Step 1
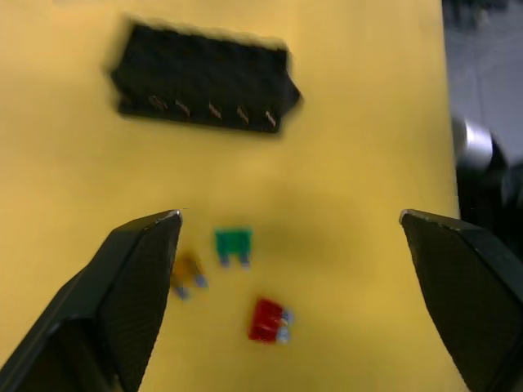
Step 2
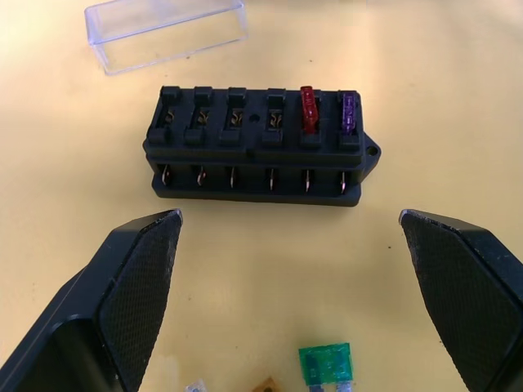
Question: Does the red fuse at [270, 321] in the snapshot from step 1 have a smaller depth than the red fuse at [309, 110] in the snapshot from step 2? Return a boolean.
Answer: False

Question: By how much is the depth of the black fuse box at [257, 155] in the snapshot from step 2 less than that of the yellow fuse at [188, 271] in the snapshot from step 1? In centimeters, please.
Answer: 2.8 centimeters

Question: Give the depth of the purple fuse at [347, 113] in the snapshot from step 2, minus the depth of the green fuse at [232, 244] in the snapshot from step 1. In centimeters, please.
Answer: -3.8 centimeters

